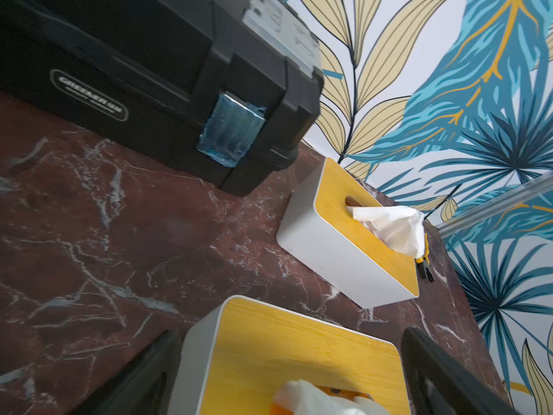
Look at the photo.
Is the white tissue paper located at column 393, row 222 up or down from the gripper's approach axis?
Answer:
Down
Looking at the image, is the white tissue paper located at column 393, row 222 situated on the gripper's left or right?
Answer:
Right
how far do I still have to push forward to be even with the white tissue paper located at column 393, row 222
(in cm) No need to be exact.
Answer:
21 centimetres
